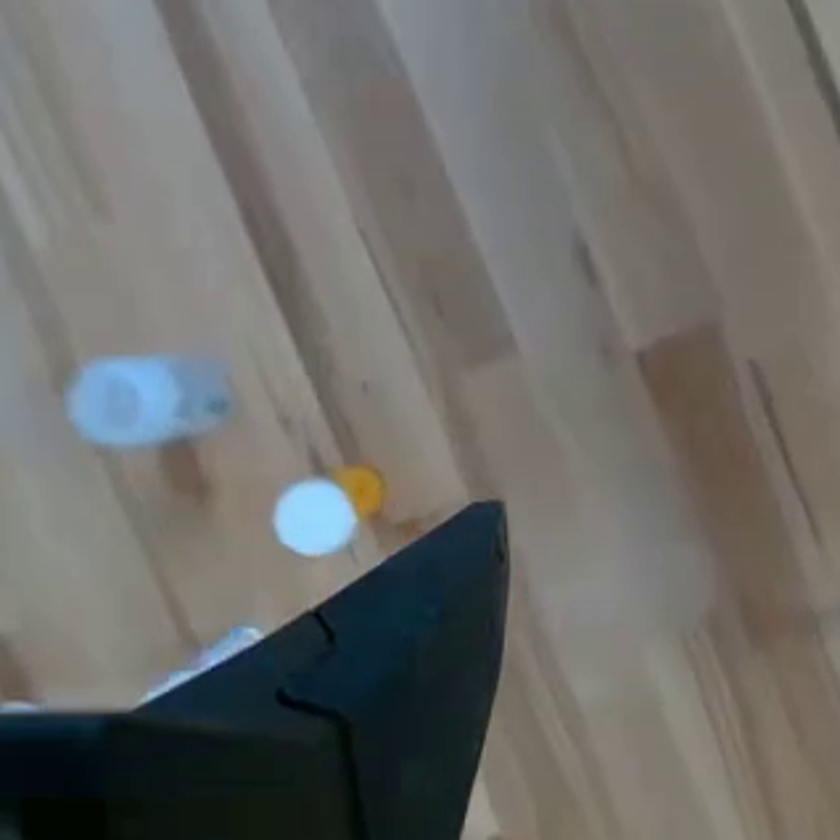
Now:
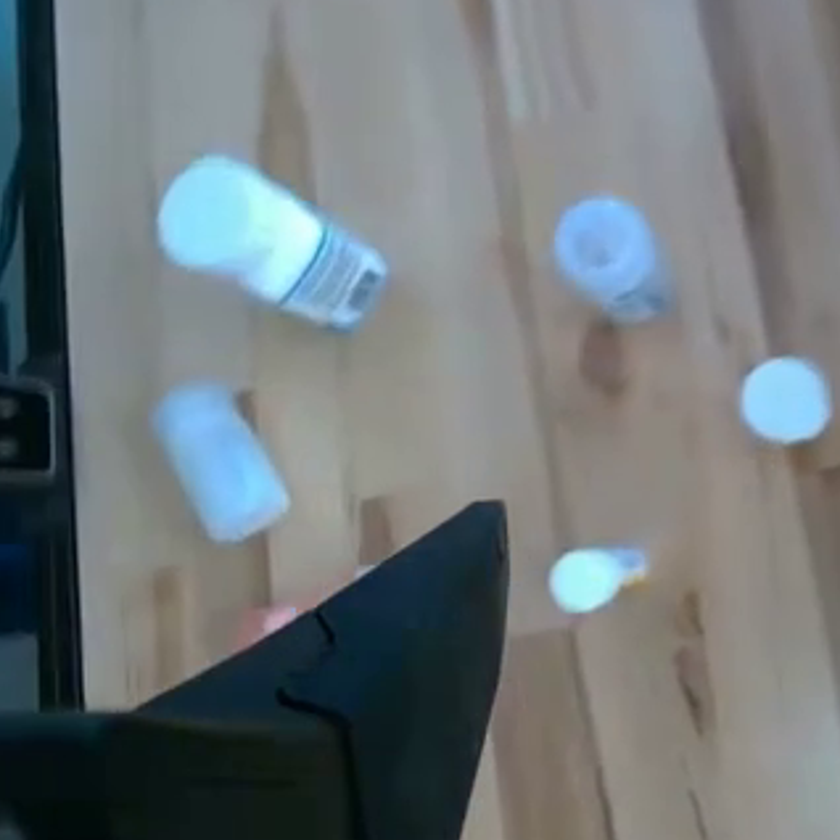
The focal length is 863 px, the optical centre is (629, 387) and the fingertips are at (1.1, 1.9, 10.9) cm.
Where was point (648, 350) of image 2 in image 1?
[221, 448]
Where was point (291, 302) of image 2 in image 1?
out of view
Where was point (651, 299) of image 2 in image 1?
[213, 406]
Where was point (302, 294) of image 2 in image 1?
out of view
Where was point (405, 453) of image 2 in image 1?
[11, 590]
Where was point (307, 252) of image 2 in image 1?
out of view
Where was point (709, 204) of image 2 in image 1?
[246, 306]
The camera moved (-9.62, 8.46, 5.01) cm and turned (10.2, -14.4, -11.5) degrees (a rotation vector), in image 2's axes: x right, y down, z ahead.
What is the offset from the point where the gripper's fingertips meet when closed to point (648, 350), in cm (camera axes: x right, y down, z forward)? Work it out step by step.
Same point in image 1: (221, 448)
Lens distortion: small
Corrected for the turn = (221, 448) rotated by (-10.2, 14.4, 11.5) degrees = (438, 536)
Shift in x = 438 - 648 = -210 px
Pixels from centre = 438 - 629 = -191 px
Depth = (focal length * move right - pixels from centre * move ahead) / shift = (863 * (-9.62) - (-191) * 5.01) / (-210) = (-8302.06 - (-956.91)) / (-210) = -7345.15 / (-210) = 35.0 cm
Right of the camera = (x - centre x) * depth / focal length = (648 - 629) * 35.0 / 863 = 0.8 cm
Down from the camera = (y - centre y) * depth / focal length = (350 - 387) * 35.0 / 863 = -1.5 cm
From the fingertips = (right, down, depth) - fingertips = (0.8, -1.5, 35.0) - (1.1, 1.9, 10.9) = (-0.3, -3.4, 24.1) cm
Between the fingers? no
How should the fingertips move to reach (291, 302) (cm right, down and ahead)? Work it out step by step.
Same point in image 1: out of view, so can't triangulate
Estimated depth ~ 32.5 cm
Right of the camera = (x - centre x) * depth / focal length = (291 - 629) * 32.5 / 863 = -12.7 cm
Down from the camera = (y - centre y) * depth / focal length = (302 - 387) * 32.5 / 863 = -3.2 cm
From the fingertips = (right, down, depth) - fingertips = (-12.7, -3.2, 32.5) - (1.1, 1.9, 10.9) = (-13.8, -5.1, 21.6) cm
Between the fingers? no
